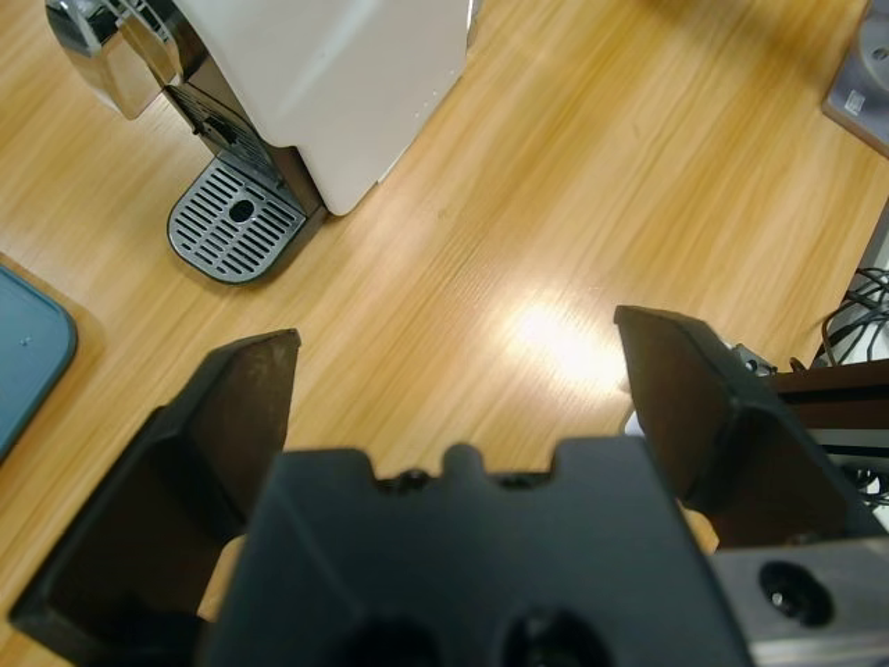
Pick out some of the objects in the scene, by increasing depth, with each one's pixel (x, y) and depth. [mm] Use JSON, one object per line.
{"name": "white coffee machine", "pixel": [302, 107], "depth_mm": 215}
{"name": "blue tray", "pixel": [38, 336], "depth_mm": 303}
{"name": "gray metal device", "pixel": [256, 202], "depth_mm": 305}
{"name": "gray metal device", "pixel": [857, 99], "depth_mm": 371}

